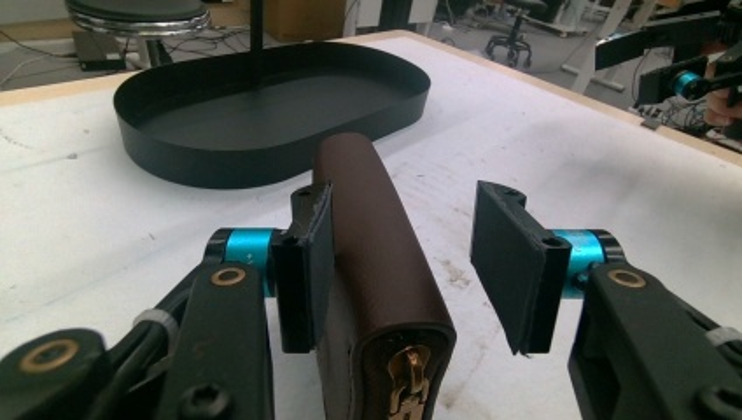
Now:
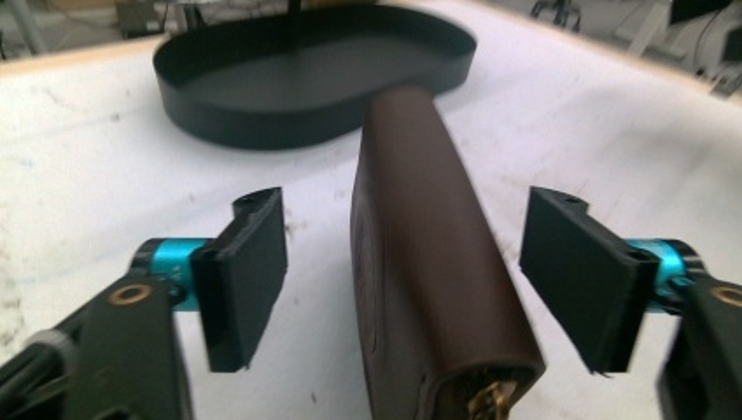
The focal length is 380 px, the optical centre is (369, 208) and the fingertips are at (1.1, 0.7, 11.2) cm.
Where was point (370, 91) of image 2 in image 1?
[329, 128]
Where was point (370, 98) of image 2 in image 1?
[321, 138]
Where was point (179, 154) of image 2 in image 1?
[139, 194]
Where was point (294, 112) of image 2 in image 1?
[255, 151]
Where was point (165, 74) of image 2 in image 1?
[125, 114]
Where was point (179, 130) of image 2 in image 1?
[139, 170]
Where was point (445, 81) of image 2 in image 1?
[402, 118]
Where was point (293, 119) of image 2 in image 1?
[254, 158]
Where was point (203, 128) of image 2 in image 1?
[164, 168]
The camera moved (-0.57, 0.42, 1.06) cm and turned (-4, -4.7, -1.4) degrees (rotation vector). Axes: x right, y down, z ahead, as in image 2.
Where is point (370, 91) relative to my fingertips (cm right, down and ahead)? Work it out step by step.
Same point in image 1: (329, 128)
Lens distortion: small
Corrected for the turn = (329, 128) rotated by (4, 4.7, 1.4) degrees = (362, 100)
Parallax in y = 100 - 91 = 9 px, too small to triangulate
Estimated depth ≈ 26.2 cm
Right of the camera = (x - centre x) · depth / focal length = (370 - 369) · 26.2 / 380 = 0.1 cm
Down from the camera = (y - centre y) · depth / focal length = (91 - 208) · 26.2 / 380 = -8.1 cm
Offset = (right, down, depth) - fingertips = (0.1, -8.1, 26.2) - (1.1, 0.7, 11.2) = (-1.0, -8.8, 15.0) cm
If I closed now, would that point be between the fingertips? no
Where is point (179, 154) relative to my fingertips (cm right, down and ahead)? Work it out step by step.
Same point in image 1: (139, 194)
Lens distortion: small
Corrected for the turn = (139, 194) rotated by (4, 4.7, 1.4) degrees = (179, 163)
Parallax in y = 163 - 154 = 9 px, too small to triangulate
Estimated depth ≈ 23.1 cm
Right of the camera = (x - centre x) · depth / focal length = (179 - 369) · 23.1 / 380 = -11.6 cm
Down from the camera = (y - centre y) · depth / focal length = (154 - 208) · 23.1 / 380 = -3.3 cm
Offset = (right, down, depth) - fingertips = (-11.6, -3.3, 23.1) - (1.1, 0.7, 11.2) = (-12.7, -4.0, 11.9) cm
If I closed now, would that point be between the fingertips? no
